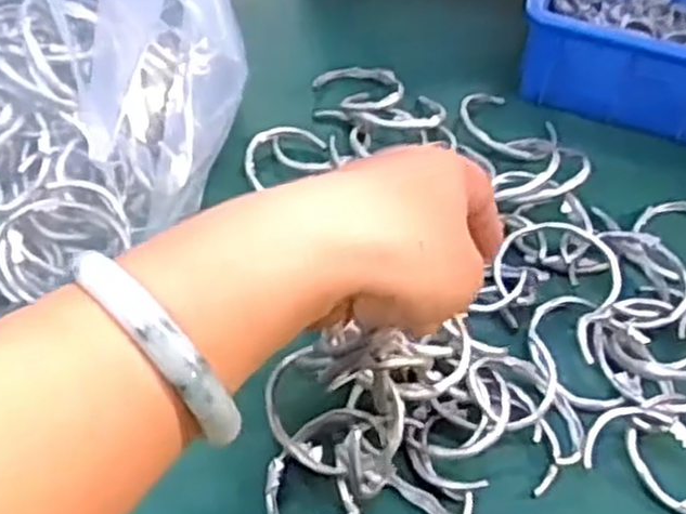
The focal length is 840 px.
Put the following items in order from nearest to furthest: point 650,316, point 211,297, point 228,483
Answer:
point 211,297 < point 228,483 < point 650,316

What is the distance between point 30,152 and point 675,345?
1.137 ft

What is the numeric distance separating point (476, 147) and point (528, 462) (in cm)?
21.4

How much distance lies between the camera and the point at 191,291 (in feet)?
0.732

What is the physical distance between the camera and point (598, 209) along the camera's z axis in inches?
20.47

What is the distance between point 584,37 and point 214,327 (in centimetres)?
38.6

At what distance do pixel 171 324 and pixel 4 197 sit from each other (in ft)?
0.789

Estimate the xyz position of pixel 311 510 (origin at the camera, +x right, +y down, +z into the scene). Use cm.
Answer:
(-1.5, 11.7, 38.9)

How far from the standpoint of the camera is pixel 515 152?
1.764ft

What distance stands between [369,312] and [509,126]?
35.1cm

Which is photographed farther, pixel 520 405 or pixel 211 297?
pixel 520 405

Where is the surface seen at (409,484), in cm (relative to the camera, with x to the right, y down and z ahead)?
(3.1, 10.6, 39.2)

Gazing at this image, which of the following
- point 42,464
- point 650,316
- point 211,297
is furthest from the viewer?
point 650,316

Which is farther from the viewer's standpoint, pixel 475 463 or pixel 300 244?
pixel 475 463

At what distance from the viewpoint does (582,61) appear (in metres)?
0.545

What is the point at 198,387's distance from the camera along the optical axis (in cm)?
21.5

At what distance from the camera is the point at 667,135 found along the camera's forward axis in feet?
1.897

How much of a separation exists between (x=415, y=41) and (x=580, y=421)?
0.331 m

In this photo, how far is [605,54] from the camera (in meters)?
0.537

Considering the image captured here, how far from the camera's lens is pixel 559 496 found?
1.307ft

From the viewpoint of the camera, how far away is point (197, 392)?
21.5cm

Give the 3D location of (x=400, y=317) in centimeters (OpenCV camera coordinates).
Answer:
(1.8, 1.9, 26.2)

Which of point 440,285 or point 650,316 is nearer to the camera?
point 440,285
